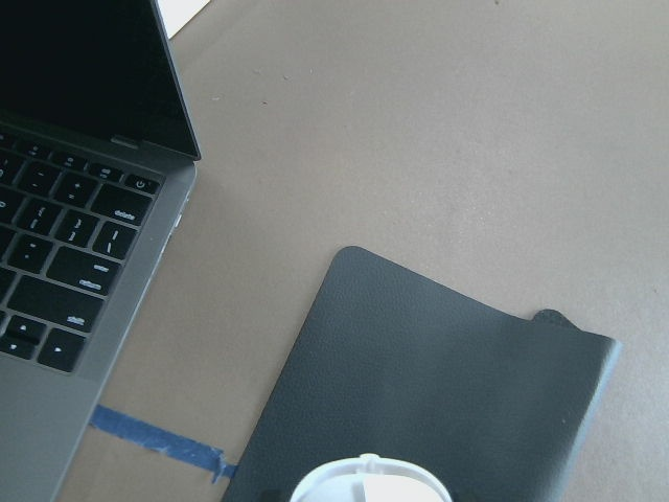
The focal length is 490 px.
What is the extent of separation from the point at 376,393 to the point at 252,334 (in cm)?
6.8

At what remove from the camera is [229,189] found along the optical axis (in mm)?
265

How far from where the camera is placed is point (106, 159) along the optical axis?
10.02 inches

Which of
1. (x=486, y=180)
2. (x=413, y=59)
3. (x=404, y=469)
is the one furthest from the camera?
(x=413, y=59)

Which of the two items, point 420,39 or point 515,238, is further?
point 420,39

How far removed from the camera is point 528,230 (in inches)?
11.04

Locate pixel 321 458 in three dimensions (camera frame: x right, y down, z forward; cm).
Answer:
(-0.6, 9.6, 22.8)

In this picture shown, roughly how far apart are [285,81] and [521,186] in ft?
0.504

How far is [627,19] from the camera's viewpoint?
34.3 centimetres

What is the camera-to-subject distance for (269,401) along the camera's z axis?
0.233m

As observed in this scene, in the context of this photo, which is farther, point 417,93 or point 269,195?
point 417,93

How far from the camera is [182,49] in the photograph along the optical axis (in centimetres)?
28.9

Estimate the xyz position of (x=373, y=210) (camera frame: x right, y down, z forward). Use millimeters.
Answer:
(22, -24, 272)

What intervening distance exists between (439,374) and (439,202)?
9.7cm

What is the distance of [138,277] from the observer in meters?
0.237

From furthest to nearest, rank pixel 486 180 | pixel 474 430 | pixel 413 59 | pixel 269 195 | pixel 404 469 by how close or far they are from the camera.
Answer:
pixel 413 59
pixel 486 180
pixel 269 195
pixel 474 430
pixel 404 469

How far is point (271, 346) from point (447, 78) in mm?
198

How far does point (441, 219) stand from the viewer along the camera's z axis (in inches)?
10.85

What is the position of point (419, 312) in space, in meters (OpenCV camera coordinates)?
(0.045, 0.031, 0.257)

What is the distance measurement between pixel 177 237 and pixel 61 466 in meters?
0.116

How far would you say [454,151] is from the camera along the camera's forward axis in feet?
0.954

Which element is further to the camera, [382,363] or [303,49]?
[303,49]

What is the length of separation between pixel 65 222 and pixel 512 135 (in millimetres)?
257
